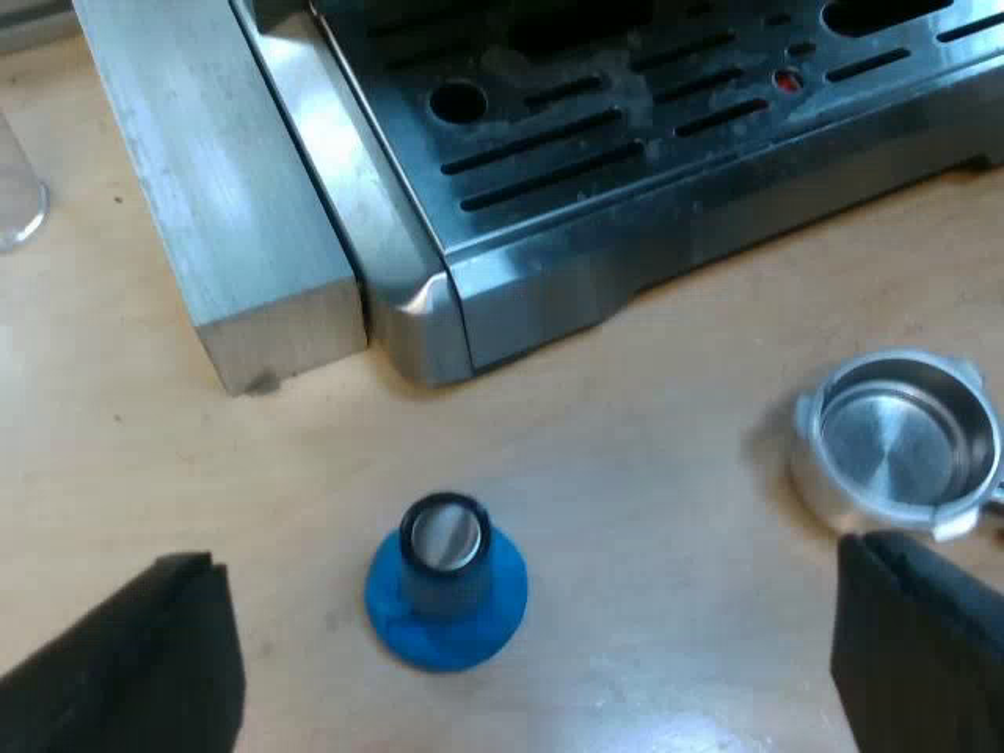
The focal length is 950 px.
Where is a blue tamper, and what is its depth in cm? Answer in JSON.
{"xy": [447, 576], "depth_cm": 24.1}
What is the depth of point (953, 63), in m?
0.343
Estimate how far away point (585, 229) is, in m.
0.306
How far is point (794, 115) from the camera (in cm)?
32.9
